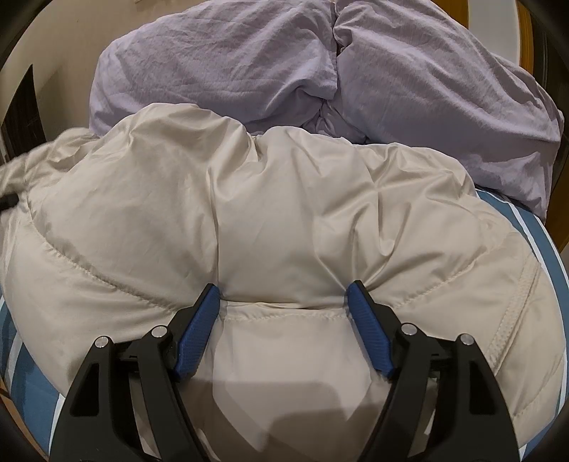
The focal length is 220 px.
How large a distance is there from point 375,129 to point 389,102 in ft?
0.174

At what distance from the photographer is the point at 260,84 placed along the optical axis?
0.290 meters

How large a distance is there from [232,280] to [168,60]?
410mm

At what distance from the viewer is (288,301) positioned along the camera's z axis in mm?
117

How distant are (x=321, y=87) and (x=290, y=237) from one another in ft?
0.938

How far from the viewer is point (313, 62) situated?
267mm

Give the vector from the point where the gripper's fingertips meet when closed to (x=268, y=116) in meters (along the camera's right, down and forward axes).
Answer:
(-0.025, -0.228, 0.199)

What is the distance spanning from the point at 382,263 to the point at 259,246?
0.070 metres

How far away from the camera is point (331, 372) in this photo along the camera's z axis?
8.7cm

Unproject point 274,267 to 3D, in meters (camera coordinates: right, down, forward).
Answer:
(-0.005, 0.020, 0.116)

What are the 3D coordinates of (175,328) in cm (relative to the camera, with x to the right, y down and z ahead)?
(-4.4, 4.0, 7.5)

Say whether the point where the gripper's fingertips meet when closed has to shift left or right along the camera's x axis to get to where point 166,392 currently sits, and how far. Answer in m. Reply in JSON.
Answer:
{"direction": "left", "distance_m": 0.035}

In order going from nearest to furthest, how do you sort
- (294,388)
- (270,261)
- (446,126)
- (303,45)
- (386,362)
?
(386,362) → (294,388) → (270,261) → (446,126) → (303,45)

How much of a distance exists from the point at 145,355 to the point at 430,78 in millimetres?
398

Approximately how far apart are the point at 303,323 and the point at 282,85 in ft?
1.099

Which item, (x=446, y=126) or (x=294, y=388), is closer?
(x=294, y=388)

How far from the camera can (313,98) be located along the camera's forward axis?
1.018 ft

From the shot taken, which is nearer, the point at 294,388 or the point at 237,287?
the point at 294,388

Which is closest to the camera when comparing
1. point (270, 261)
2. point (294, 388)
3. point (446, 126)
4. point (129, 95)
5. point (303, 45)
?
point (294, 388)

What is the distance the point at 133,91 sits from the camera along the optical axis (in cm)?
29.4

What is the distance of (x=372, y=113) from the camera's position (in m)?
0.280

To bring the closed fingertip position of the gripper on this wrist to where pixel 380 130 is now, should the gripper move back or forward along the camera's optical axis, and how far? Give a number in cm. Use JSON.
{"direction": "forward", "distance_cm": 16.3}

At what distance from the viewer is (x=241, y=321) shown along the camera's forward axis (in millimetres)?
113

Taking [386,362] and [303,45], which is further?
[303,45]

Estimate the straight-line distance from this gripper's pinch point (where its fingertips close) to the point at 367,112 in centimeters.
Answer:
29.7

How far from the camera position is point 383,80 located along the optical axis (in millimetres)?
239

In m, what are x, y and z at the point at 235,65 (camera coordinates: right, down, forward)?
(-0.077, -0.269, 0.275)
